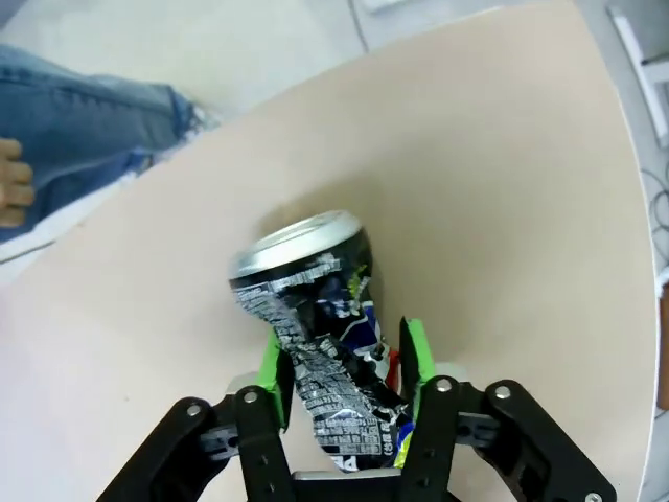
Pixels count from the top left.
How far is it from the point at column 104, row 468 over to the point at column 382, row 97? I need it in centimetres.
29.6

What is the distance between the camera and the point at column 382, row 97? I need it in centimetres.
14.4

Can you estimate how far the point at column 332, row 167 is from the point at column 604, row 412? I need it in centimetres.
22.0

